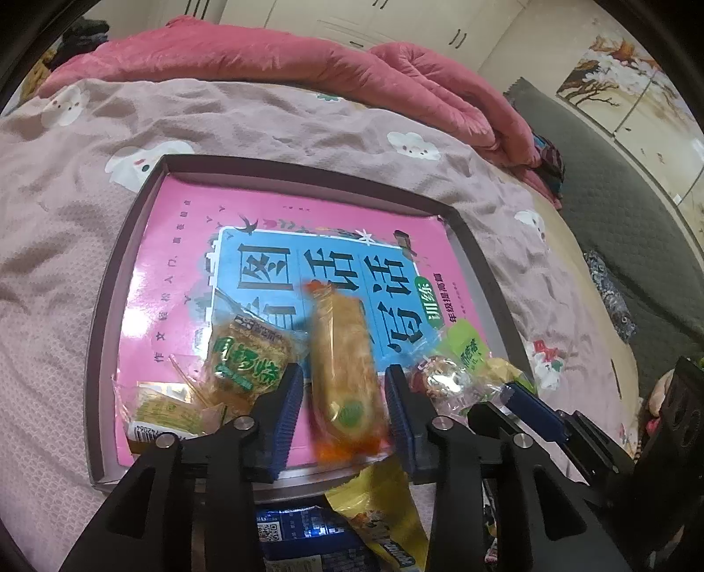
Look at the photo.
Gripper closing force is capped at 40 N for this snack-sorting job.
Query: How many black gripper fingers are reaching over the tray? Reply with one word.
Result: Two
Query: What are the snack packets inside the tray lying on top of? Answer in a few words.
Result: A pink and blue book
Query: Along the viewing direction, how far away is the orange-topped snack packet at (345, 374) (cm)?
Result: 13.1 centimetres
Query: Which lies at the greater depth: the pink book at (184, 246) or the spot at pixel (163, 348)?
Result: the pink book at (184, 246)
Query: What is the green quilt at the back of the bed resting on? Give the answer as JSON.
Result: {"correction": "The quilt at the back is pink, not green", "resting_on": "the bed"}
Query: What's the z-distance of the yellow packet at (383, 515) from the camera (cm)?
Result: 8.7 centimetres
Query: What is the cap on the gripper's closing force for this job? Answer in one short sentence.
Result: The closing force is capped at 40 N.
